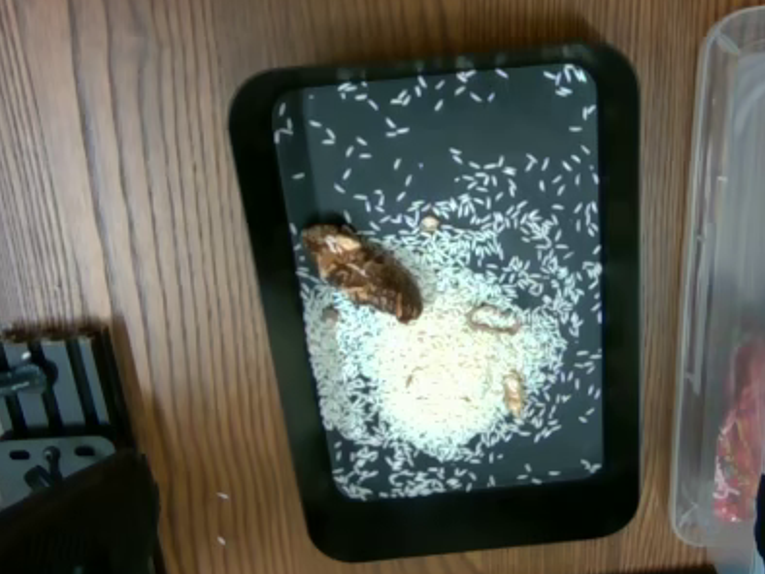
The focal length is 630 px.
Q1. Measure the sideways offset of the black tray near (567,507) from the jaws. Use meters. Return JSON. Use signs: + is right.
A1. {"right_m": 0.066}

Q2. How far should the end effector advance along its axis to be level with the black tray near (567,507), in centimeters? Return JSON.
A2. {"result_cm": 21.6}

